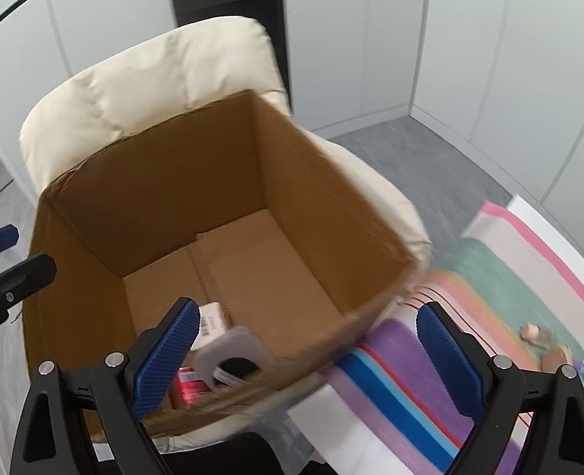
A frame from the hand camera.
Q1. How far back from the lens is the surface at (x=534, y=289) (centimeters)? Reply in plain English.
A1. It's about 29.1 cm away.

Q2. Of the surface at (x=249, y=143) and the surface at (x=347, y=42), which one is farther from the camera? Reply in plain English.
A2. The surface at (x=347, y=42) is more distant.

Q3. Please tell me the depth of the surface at (x=260, y=426) as seen from the camera. Answer in centimeters. Reply in plain English.
A3. Somewhere near 61.1 cm.

Q4. Depth ordering question: the surface at (x=341, y=143) in front of the surface at (x=185, y=5) relative to the camera? Reply YES or NO.
A4. YES

Q5. Taking depth into account, what's the distance between the surface at (x=260, y=426) and the surface at (x=534, y=289) (centimeters)? Reply in plain English.
A5. About 69.7 cm, straight-line.

Q6. What's the camera depth reading for the surface at (x=148, y=256) (centimeters)? Reply in plain English.
A6. 39.8 cm or so.

